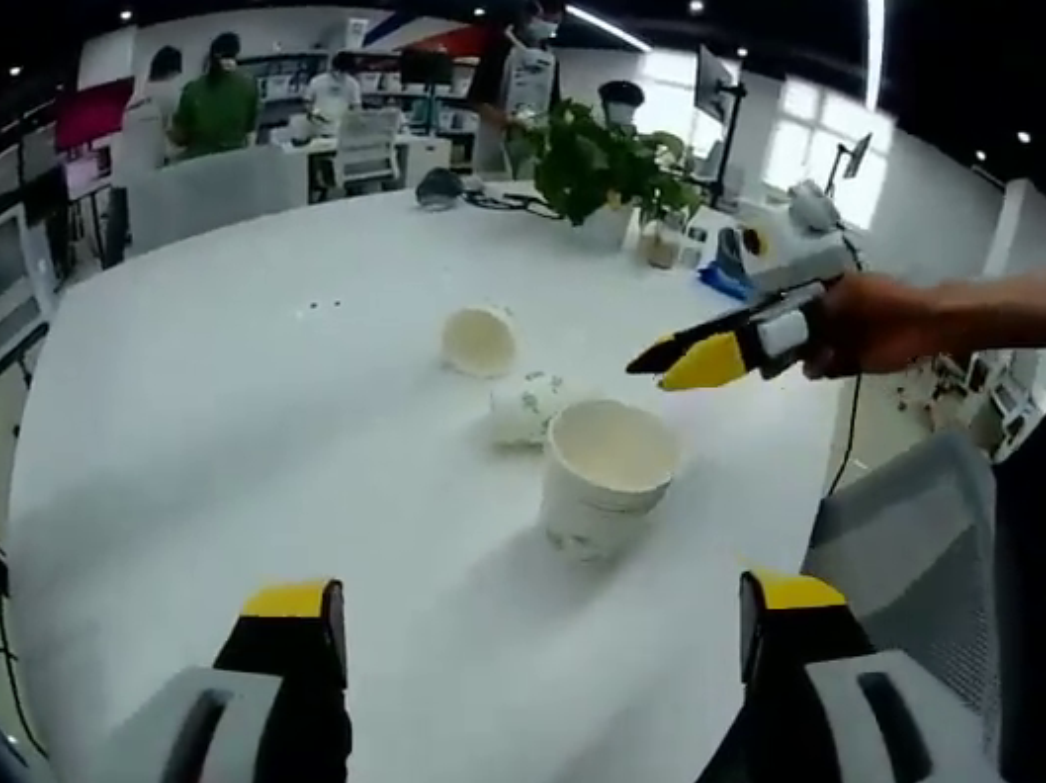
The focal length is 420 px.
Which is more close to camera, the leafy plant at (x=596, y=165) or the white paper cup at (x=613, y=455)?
The white paper cup.
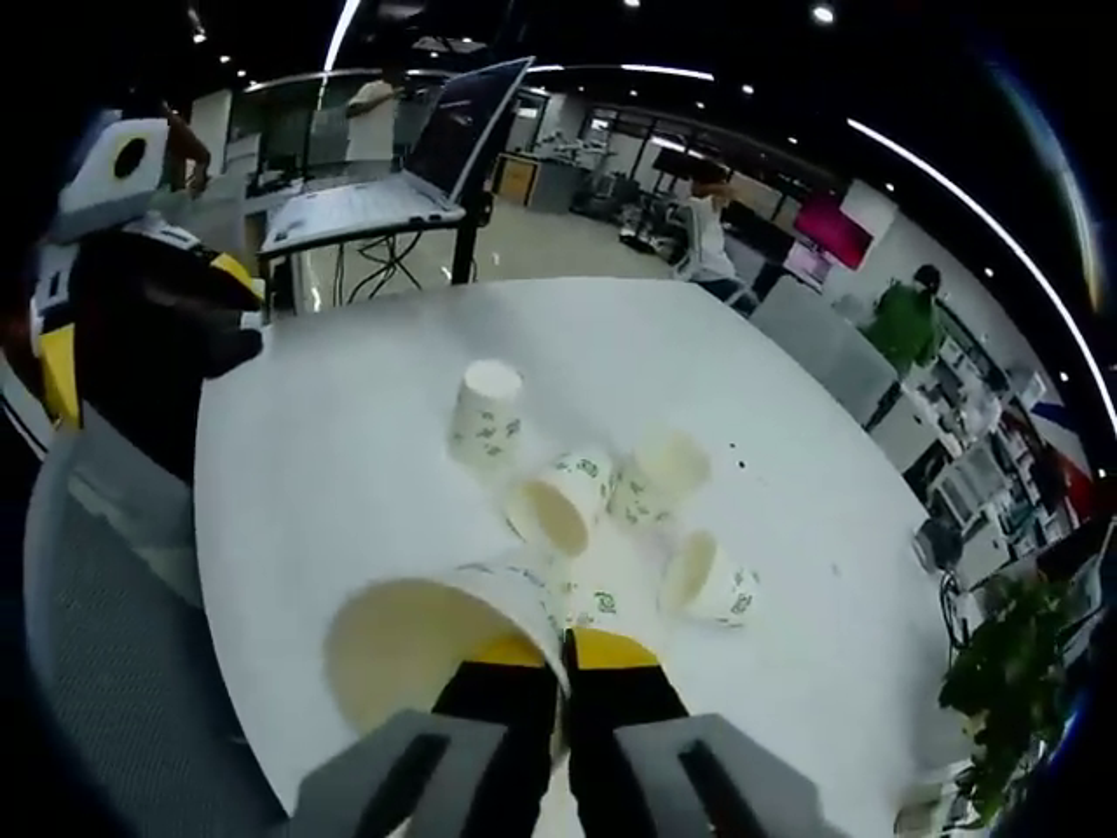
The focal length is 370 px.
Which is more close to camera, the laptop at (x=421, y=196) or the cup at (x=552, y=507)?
The cup.
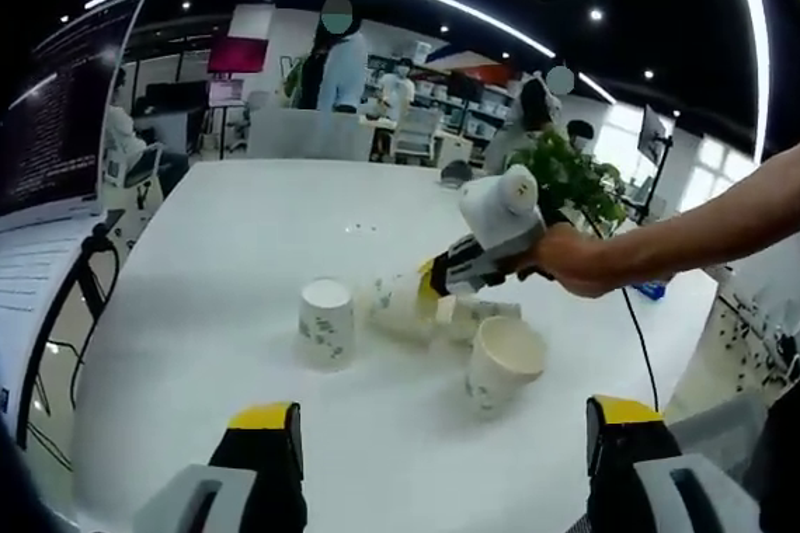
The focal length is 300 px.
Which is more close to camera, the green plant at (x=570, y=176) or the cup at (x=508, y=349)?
The cup.
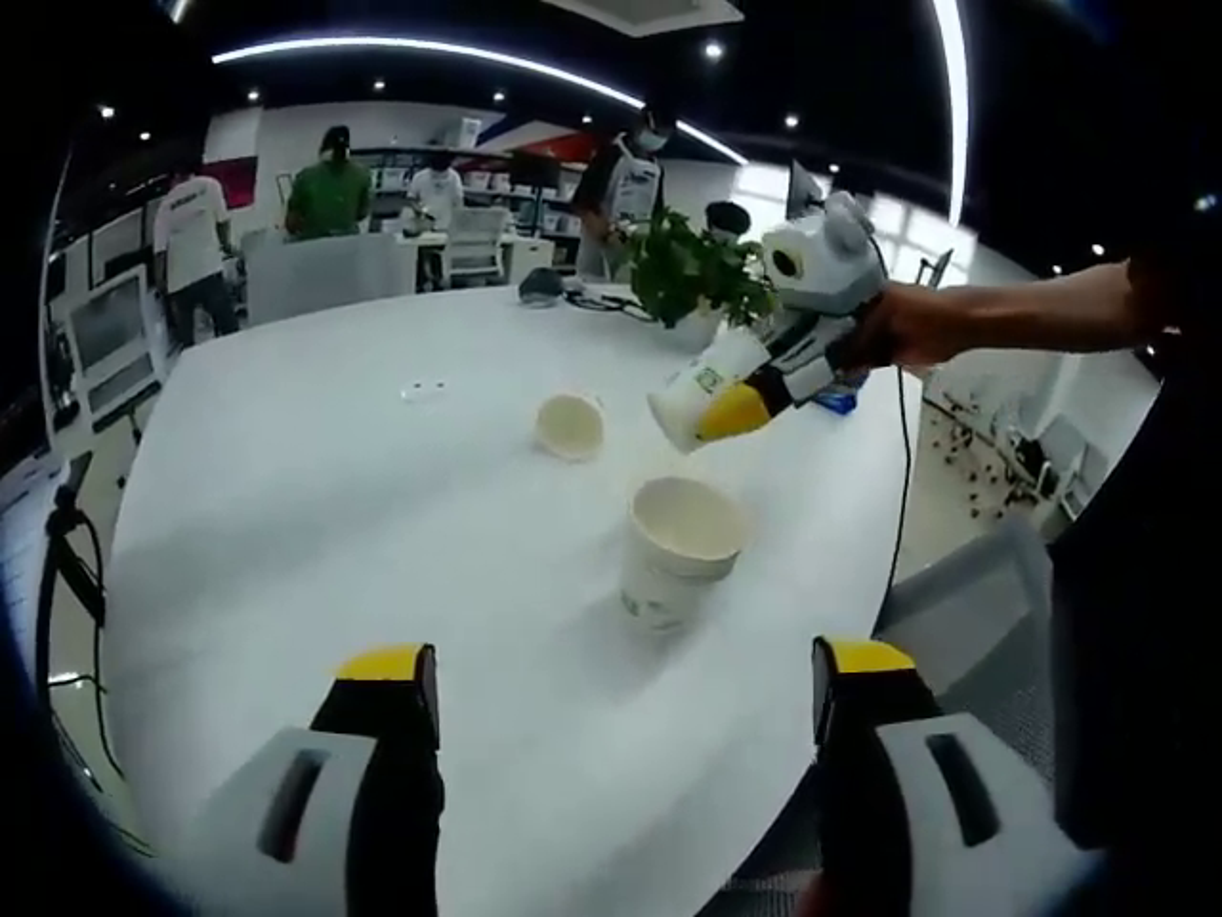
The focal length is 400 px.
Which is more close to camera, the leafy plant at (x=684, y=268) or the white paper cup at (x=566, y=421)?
The white paper cup.
